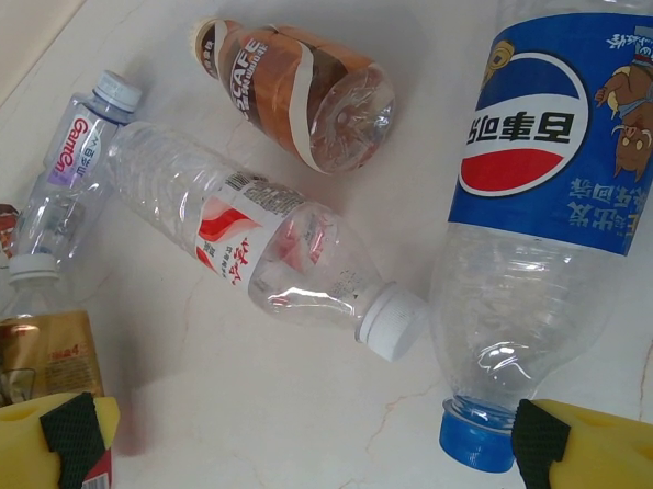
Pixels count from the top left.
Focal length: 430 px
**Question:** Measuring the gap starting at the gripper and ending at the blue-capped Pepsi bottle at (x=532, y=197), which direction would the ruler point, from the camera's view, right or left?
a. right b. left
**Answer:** a.

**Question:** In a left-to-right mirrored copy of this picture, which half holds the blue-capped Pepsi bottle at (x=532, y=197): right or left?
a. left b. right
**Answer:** a.

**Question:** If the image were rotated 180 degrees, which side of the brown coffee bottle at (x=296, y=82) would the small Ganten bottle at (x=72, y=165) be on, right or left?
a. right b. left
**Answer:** a.

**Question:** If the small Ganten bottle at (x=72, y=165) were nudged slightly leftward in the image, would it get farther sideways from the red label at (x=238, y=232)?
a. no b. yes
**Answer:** b.

